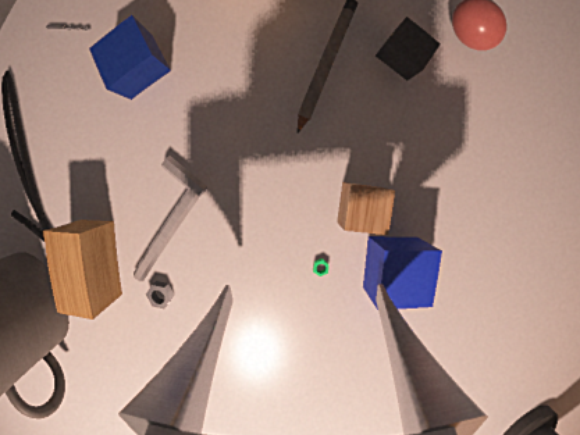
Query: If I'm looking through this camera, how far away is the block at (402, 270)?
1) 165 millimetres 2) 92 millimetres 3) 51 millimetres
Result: 1
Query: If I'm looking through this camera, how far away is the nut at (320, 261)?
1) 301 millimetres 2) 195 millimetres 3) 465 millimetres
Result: 2
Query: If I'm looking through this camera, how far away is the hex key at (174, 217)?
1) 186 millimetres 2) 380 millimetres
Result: 1
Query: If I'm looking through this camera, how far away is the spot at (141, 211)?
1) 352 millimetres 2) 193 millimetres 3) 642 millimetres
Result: 2
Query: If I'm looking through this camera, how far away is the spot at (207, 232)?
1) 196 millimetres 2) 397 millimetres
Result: 1
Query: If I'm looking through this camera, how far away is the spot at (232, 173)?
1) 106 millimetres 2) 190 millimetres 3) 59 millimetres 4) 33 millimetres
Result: 2
